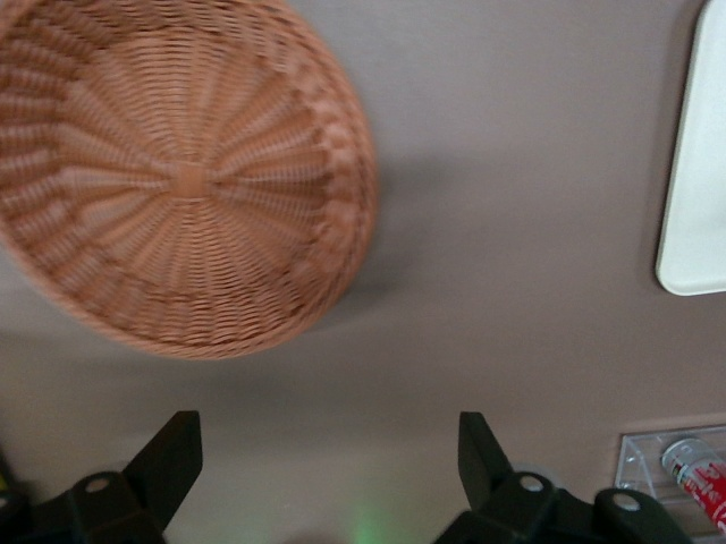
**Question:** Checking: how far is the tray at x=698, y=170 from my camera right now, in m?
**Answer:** The depth is 0.378 metres.

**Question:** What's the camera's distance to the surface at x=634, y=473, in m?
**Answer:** Close to 0.516 metres.

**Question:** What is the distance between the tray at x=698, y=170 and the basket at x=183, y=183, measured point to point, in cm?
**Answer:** Looks like 43.8 centimetres.

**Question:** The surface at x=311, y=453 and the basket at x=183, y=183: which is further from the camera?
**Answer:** Farther: the surface at x=311, y=453

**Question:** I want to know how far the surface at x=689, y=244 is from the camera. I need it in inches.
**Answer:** Estimated at 16.0 inches.

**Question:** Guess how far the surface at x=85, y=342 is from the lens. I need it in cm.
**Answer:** Roughly 42.9 centimetres.

